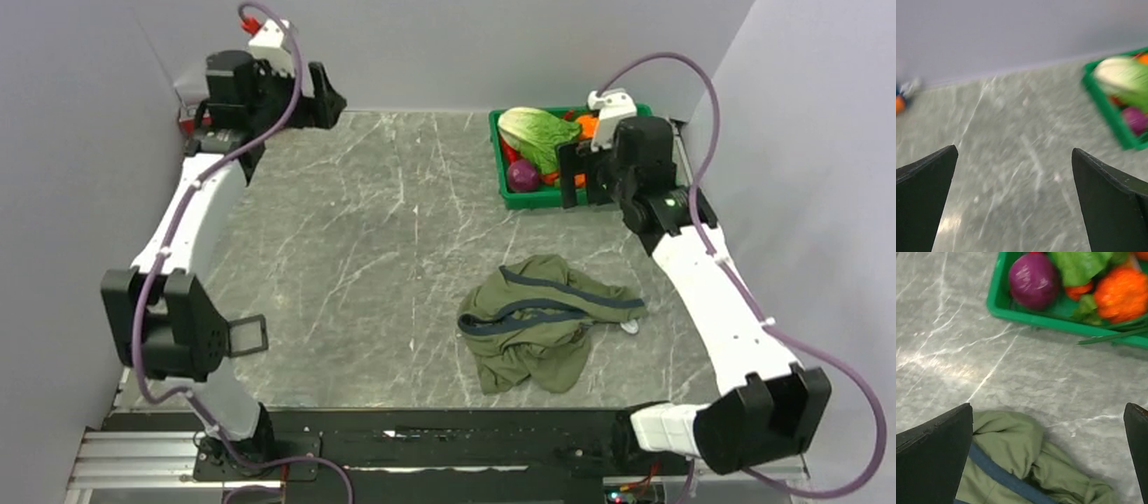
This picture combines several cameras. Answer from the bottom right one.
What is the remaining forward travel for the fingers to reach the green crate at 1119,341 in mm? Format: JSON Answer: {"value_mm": 185}
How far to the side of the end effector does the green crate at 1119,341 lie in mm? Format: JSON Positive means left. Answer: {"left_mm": -87}
